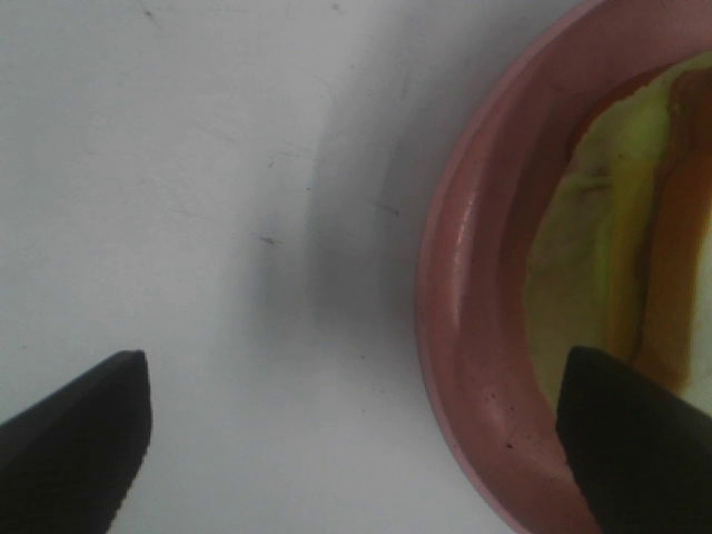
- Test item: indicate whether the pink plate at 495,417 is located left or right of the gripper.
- I'd say right.
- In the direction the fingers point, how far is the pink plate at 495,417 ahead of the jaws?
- The pink plate at 495,417 is 5.6 cm ahead.
